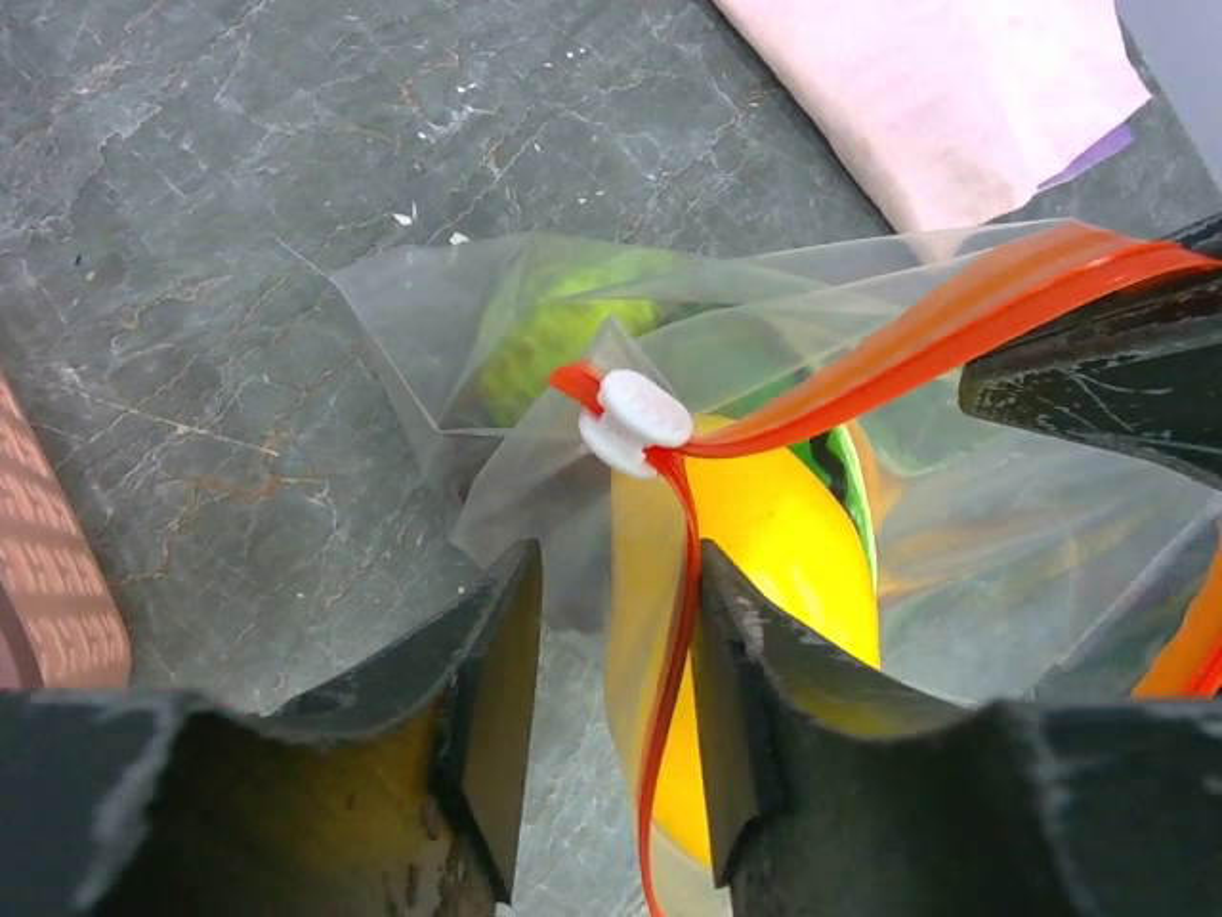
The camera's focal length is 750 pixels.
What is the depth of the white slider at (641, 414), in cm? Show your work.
Real span ≈ 1.4 cm
Edges: (605, 463), (661, 388)
Span in pixels = √((661 − 605)² + (463 − 388)²) = 94 px
Depth = focal length × real span ÷ span in pixels = 750 × 1.4 ÷ 94 = 11.2 cm
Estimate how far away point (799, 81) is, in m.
0.387
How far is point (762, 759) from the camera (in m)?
0.072
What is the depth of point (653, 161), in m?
0.373
